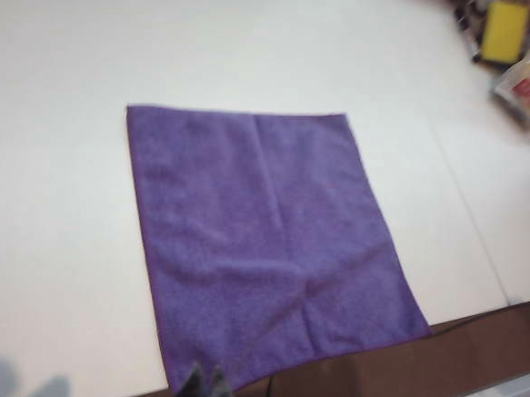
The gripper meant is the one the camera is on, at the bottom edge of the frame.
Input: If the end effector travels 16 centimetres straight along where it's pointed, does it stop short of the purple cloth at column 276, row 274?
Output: yes
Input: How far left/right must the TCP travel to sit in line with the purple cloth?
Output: 4 centimetres to the right
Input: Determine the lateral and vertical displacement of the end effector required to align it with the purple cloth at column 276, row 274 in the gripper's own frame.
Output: 4 centimetres to the right, 16 centimetres down
